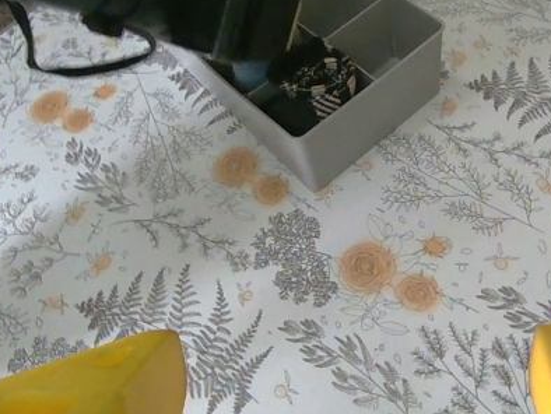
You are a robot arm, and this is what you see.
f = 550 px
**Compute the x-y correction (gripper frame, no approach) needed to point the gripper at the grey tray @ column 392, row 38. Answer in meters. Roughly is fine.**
0.04m to the right, 0.05m down

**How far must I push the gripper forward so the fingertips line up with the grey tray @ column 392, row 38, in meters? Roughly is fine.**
0.41m

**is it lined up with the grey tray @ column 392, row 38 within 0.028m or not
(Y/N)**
N

